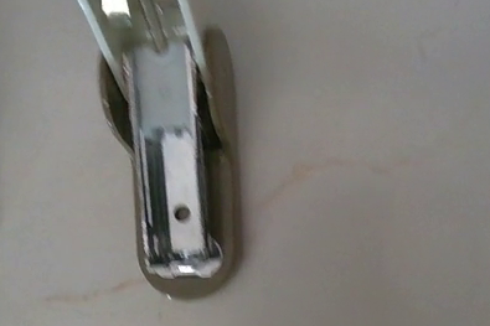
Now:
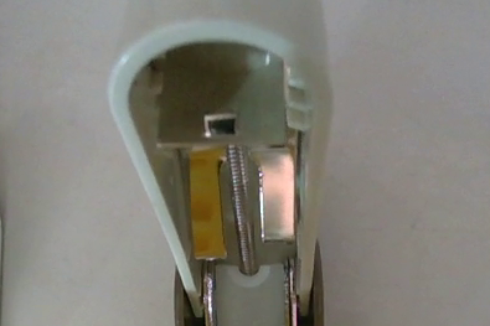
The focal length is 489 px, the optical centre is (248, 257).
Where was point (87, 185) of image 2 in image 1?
[49, 36]
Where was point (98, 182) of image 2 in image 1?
[58, 33]
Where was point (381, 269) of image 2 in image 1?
[292, 78]
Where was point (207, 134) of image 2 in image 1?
out of view
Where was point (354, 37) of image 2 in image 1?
out of view
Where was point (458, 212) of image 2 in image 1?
[355, 20]
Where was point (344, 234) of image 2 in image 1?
[258, 52]
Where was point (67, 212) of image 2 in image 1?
[35, 61]
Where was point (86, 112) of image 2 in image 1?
out of view
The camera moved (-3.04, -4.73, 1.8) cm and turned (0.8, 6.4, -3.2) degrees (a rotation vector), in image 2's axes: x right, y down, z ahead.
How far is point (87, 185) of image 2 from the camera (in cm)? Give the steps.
In image 1: (49, 36)
Lens distortion: small
Corrected for the turn = (49, 36) rotated by (-0.8, -6.4, 3.2) degrees = (-3, 20)
Parallax in y = 20 - 185 = -165 px
Pixels from centre = 20 - 257 = -237 px
Depth = (focal length × move down - pixels from centre × move ahead) / parallax = (489 × (-4.73) - (-237) × 1.8) / (-165) = (-2312.97 - (-426.6)) / (-165) = -1886.37 / (-165) = 11.4 cm
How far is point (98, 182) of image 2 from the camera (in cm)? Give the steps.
In image 1: (58, 33)
Lens distortion: small
Corrected for the turn = (58, 33) rotated by (-0.8, -6.4, 3.2) degrees = (7, 18)
Parallax in y = 18 - 182 = -164 px
Pixels from centre = 18 - 257 = -239 px
Depth = (focal length × move down - pixels from centre × move ahead) / parallax = (489 × (-4.73) - (-239) × 1.8) / (-164) = (-2312.97 - (-430.2)) / (-164) = -1882.77 / (-164) = 11.5 cm
